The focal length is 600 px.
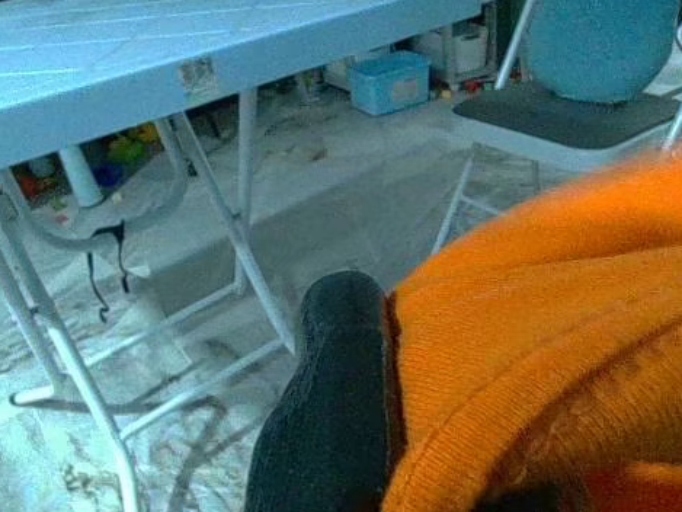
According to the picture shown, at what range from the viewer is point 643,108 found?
42.76 inches

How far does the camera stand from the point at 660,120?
1.033 meters

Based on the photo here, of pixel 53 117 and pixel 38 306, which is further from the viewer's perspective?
pixel 38 306

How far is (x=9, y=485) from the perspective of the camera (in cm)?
101.0

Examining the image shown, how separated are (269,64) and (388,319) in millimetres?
508

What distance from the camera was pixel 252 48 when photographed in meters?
0.535

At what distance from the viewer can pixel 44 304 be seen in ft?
2.786

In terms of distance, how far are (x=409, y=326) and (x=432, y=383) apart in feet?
0.051

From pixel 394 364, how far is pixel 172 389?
3.809 ft

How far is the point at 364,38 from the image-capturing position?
60.6 cm

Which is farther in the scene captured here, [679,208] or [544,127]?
[544,127]

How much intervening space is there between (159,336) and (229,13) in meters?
0.817

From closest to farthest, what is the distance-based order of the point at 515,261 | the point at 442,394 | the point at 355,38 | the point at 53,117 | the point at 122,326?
the point at 442,394, the point at 515,261, the point at 53,117, the point at 355,38, the point at 122,326

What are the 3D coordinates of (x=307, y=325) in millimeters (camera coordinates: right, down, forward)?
(-5, 10, 80)

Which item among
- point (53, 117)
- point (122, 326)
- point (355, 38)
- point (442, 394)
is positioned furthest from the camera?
point (122, 326)

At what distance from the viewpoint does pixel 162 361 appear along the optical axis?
1219 millimetres

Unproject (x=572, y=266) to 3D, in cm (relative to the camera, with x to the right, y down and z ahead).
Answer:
(3.1, 0.1, 7.8)

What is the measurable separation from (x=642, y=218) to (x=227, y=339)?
47.69 inches

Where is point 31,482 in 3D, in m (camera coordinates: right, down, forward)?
(-0.538, 0.393, 1.008)

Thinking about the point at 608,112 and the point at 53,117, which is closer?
the point at 53,117

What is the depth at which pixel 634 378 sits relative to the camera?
0.187ft

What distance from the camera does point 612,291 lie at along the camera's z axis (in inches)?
2.60

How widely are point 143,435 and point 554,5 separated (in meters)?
1.140
